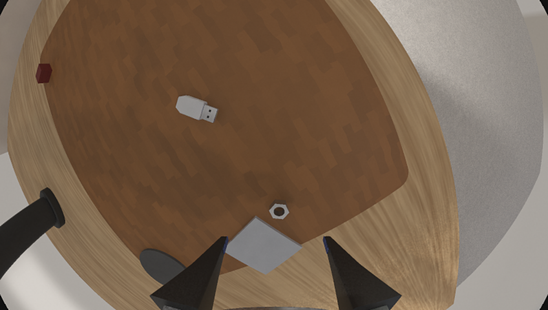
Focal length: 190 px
Question: camera to the tile @ (262, 246) distance pls
[m]
Answer: Around 0.187 m.

Question: How far is the plug @ (196, 108) from where the picture was taken (m)?
Answer: Approximately 0.143 m.

Question: Which of the coaster @ (160, 265) or the nut @ (278, 213) is the shorter distance from the camera?
Answer: The nut is nearer the lens.

Question: Is the distance from the camera to the spot at (256, 262) greater than the distance to the spot at (130, 114)?
Answer: Yes.

Question: Depth estimate for the spot at (343, 182), please. [m]
Answer: I'd say 0.169 m.

Question: Camera distance of the spot at (220, 161) (m)?
Answer: Around 0.165 m.

